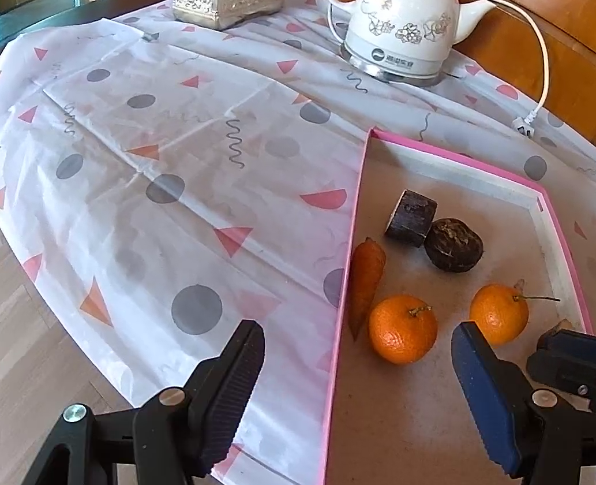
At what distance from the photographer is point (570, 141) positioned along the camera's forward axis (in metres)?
0.419

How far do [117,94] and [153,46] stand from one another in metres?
0.130

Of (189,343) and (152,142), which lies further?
(152,142)

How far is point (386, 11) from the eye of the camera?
0.366 metres

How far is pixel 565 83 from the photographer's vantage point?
39.7 centimetres

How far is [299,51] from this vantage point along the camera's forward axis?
432 mm

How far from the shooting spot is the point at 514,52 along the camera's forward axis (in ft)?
1.387

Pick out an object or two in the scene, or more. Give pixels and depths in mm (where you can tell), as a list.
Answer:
- cord (545, 62)
- white electric kettle (400, 21): 365 mm
- pink-rimmed tray (359, 234)
- carrot (366, 280): 211 mm
- patterned tablecloth (158, 153): 280 mm

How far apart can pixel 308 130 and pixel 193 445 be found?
0.303 m

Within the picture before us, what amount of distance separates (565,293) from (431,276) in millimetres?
122

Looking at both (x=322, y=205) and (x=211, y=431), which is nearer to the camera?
(x=211, y=431)

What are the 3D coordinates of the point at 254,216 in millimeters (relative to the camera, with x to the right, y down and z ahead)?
(-31, -18, 252)

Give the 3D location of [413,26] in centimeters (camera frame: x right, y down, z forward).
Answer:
(13.4, -27.0, 36.5)

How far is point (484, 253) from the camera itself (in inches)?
10.15

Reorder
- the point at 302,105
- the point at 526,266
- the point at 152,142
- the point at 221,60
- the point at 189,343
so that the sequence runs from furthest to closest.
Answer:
the point at 221,60
the point at 302,105
the point at 152,142
the point at 526,266
the point at 189,343

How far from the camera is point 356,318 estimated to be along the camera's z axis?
20.5cm

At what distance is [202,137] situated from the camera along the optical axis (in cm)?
30.1

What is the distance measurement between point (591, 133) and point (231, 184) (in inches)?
21.98
